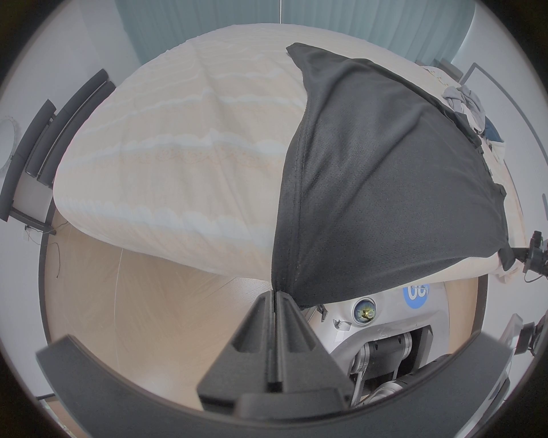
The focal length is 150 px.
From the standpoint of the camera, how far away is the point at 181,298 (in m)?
0.448

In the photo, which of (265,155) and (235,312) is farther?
(235,312)

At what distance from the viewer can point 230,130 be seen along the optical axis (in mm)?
120

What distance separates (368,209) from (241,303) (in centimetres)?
48.4

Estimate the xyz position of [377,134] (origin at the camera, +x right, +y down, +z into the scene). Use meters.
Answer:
(0.093, -0.075, 0.104)

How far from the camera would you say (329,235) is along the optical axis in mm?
101

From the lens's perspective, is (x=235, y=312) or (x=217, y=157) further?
(x=235, y=312)

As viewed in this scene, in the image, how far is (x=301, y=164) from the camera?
0.103 meters

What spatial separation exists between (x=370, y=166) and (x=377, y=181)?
0.014m

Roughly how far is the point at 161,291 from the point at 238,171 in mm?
617

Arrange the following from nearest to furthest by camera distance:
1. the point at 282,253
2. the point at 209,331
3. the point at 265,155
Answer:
the point at 282,253, the point at 265,155, the point at 209,331

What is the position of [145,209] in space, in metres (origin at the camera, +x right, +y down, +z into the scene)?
(-0.111, -0.008, 0.104)

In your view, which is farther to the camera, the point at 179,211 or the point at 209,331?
the point at 209,331

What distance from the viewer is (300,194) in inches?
3.97

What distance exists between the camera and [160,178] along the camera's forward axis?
107mm

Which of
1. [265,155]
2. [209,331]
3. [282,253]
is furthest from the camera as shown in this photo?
[209,331]

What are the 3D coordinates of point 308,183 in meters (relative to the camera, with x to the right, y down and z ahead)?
(0.025, -0.025, 0.103)

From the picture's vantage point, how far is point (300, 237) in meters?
0.098

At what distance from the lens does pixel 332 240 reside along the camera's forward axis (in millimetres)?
103

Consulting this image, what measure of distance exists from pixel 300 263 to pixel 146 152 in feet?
0.587

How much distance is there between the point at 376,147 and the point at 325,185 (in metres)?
0.061

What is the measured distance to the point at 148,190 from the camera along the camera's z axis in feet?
0.346

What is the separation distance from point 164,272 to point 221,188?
1.887ft
